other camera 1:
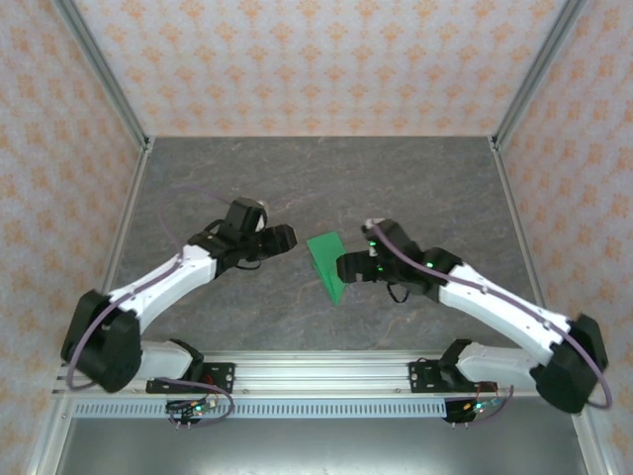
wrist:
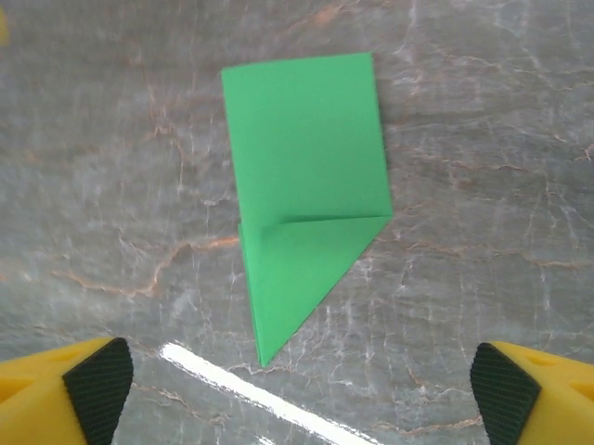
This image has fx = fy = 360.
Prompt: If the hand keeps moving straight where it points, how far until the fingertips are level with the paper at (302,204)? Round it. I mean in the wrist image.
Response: About 6 inches

